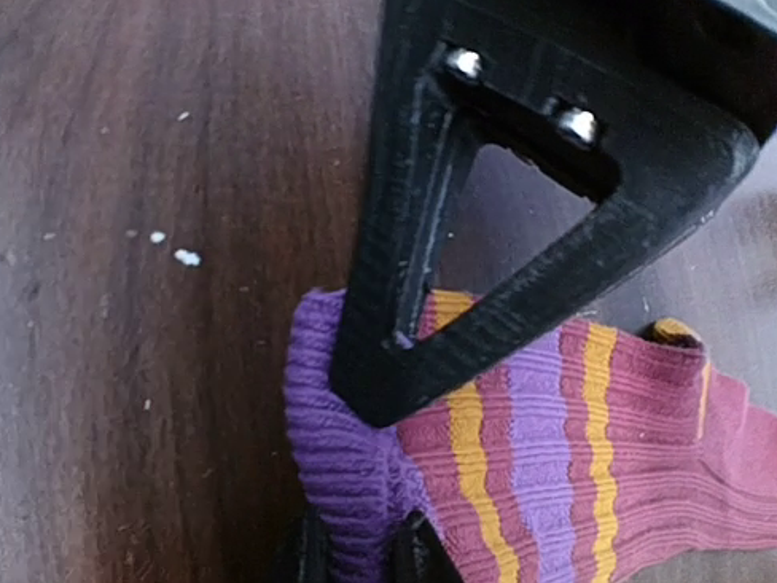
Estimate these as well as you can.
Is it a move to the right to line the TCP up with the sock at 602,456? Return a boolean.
True

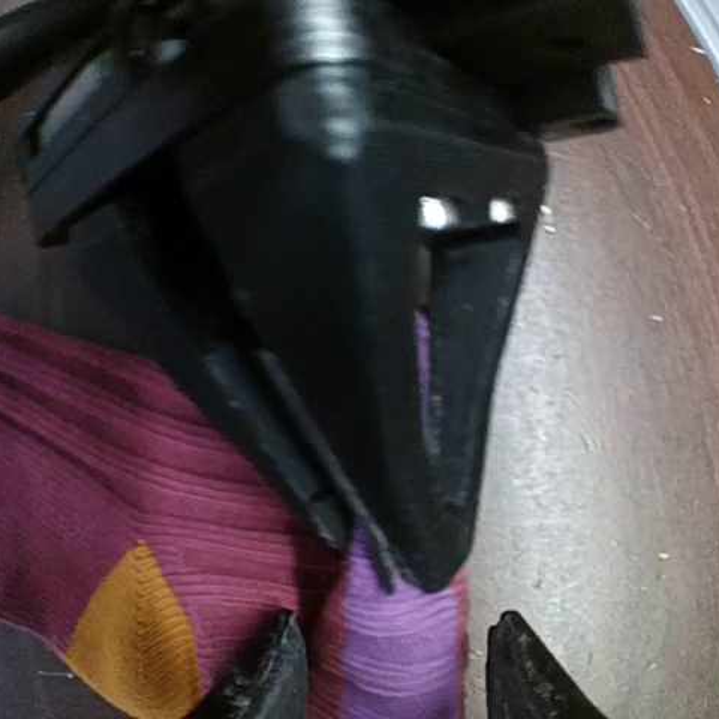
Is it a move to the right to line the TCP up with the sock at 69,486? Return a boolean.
False

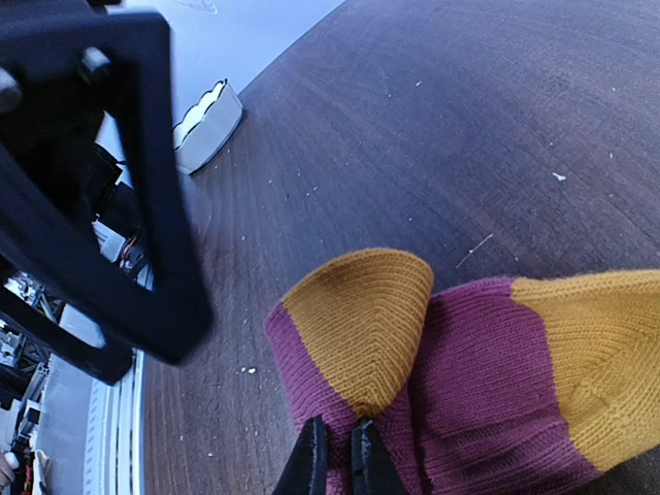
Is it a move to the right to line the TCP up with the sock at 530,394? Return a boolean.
True

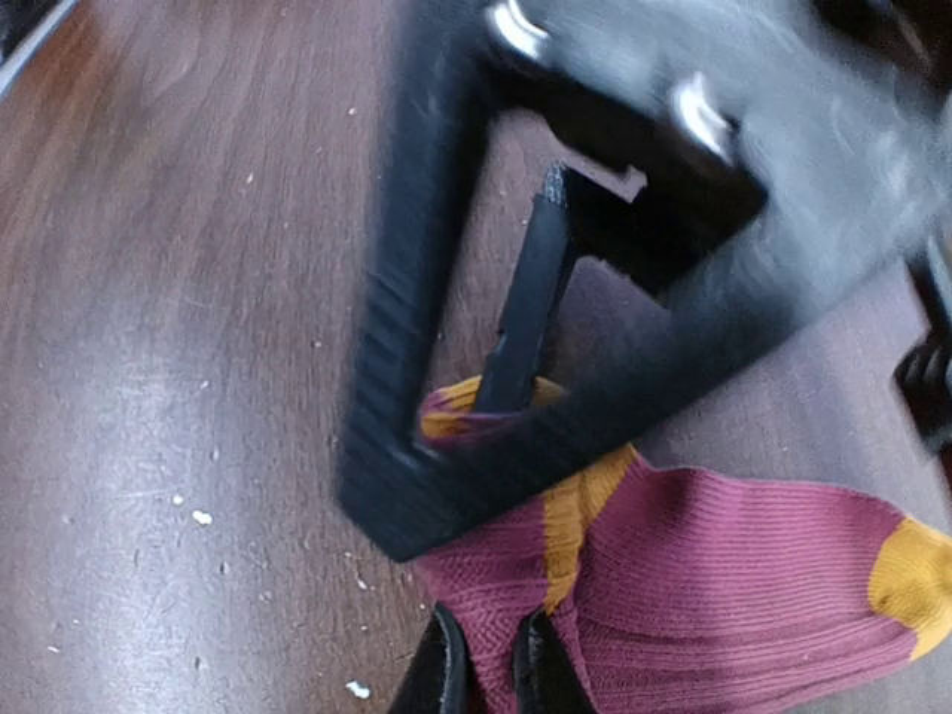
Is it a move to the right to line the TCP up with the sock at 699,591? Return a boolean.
True

